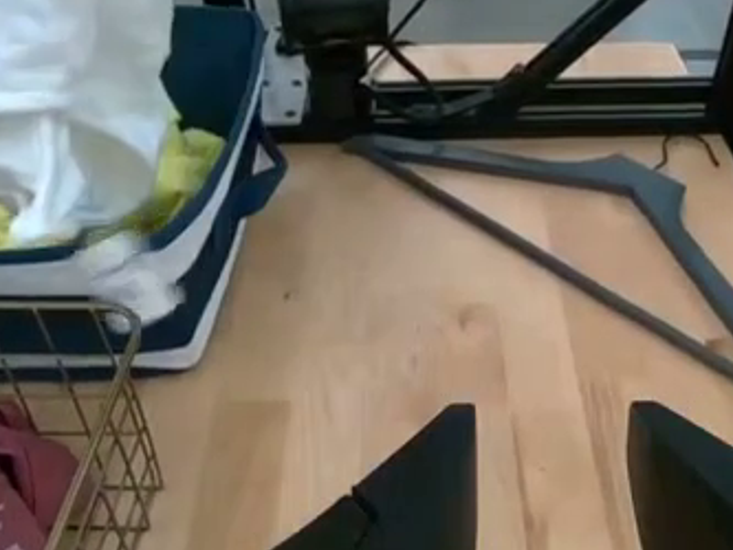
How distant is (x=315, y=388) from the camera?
470mm

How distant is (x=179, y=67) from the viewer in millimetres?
586

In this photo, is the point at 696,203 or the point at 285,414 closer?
the point at 285,414

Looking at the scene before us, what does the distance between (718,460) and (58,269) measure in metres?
0.367

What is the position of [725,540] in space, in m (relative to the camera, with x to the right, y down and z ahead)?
(0.037, 0.027, 0.067)

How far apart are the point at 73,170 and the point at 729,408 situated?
0.406 m

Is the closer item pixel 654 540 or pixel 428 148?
pixel 654 540

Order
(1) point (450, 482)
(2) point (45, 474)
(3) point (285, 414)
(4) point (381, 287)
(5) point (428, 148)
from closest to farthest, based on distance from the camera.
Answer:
1. (1) point (450, 482)
2. (2) point (45, 474)
3. (3) point (285, 414)
4. (4) point (381, 287)
5. (5) point (428, 148)

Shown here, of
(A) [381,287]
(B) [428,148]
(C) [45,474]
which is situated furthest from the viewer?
(B) [428,148]

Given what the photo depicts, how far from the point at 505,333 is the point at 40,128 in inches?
11.68

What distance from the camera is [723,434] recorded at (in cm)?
41.0

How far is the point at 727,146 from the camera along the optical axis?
618 millimetres

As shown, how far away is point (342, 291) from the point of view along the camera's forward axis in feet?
1.743

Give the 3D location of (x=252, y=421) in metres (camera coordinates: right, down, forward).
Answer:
(-0.069, 0.091, 0.457)

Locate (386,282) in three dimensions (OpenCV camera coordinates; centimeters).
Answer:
(1.6, 0.6, 53.3)

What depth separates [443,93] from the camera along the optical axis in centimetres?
67.4

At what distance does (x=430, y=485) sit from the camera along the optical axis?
76 millimetres

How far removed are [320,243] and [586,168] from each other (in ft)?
0.774

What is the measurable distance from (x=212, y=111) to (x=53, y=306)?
0.271 metres

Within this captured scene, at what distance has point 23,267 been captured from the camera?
387 millimetres

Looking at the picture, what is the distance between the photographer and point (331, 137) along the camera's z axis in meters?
0.663

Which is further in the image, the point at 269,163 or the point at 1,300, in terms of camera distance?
the point at 269,163

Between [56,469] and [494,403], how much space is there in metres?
0.247
